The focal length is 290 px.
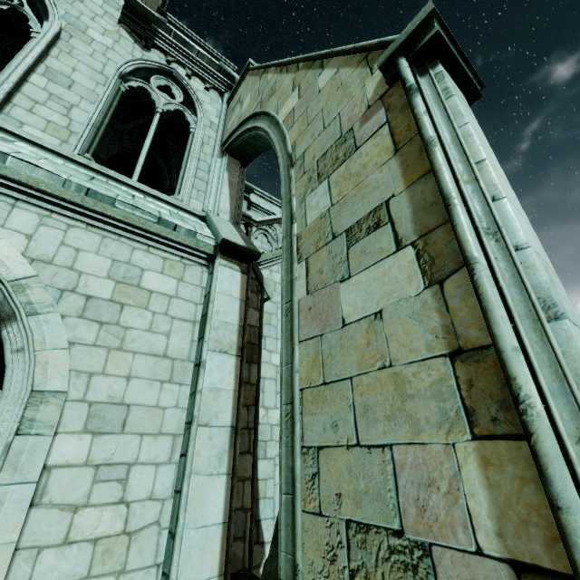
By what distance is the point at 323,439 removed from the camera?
2076 millimetres

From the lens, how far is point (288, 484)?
7.43 ft

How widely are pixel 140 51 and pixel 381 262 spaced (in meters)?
9.14

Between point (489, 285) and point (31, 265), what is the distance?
4.82m

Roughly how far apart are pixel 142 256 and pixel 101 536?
11.6ft

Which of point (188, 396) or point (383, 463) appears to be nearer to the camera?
point (383, 463)

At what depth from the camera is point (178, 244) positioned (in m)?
4.94

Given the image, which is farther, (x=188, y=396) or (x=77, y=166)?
(x=77, y=166)

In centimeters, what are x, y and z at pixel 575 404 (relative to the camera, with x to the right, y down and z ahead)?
(117, 47, 119)

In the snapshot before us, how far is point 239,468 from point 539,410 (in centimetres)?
495

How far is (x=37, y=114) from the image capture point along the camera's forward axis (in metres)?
5.19

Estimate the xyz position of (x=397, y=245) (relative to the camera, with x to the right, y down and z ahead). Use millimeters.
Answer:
(759, -317, 2051)

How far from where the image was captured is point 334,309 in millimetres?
2373

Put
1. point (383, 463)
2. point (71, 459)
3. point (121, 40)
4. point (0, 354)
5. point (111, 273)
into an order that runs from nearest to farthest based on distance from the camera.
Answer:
point (383, 463)
point (71, 459)
point (111, 273)
point (121, 40)
point (0, 354)

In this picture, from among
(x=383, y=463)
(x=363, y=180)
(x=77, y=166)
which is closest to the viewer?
(x=383, y=463)

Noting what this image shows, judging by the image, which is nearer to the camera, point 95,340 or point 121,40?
point 95,340

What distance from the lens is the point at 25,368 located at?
10.6 ft

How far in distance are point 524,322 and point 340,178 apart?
204 cm

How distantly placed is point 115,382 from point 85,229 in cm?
227

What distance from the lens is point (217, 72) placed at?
28.3ft

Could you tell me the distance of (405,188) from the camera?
84.4 inches

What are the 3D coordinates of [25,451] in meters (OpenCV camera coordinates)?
(-2.71, 1.66, 2.98)

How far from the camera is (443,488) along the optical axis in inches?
55.1
